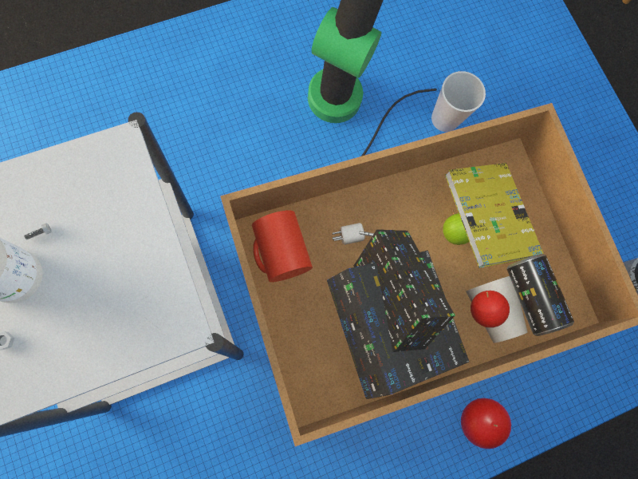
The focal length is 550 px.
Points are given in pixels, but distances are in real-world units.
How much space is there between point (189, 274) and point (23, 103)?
66.3cm

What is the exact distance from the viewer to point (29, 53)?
6.184 ft

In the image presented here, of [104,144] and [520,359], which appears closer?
[104,144]

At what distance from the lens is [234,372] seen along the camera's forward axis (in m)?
0.94

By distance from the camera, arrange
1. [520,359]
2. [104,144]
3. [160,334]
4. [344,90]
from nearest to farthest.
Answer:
[160,334] → [104,144] → [520,359] → [344,90]

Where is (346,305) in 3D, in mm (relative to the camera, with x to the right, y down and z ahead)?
(43, 104, 873)

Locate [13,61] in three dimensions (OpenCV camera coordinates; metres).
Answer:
(-1.035, -0.601, 1.873)

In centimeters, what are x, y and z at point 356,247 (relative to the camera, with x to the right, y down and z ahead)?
(6.9, 1.4, 100.6)

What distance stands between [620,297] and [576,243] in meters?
0.12

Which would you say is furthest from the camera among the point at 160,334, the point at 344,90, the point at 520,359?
the point at 344,90

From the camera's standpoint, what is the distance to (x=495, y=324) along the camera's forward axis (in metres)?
0.88

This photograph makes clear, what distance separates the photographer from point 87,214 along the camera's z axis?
59.6 cm

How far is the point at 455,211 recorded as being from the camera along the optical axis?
1.04 m

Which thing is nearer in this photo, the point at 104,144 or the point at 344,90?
the point at 104,144

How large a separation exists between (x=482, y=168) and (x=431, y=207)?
11.4 centimetres

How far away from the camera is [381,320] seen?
857 mm

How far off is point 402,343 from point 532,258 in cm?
25.8

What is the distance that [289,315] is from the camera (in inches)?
38.12

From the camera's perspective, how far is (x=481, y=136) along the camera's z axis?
99.4 centimetres

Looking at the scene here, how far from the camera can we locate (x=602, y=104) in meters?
1.12

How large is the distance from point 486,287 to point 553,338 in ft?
0.61

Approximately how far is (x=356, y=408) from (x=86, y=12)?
5.630ft
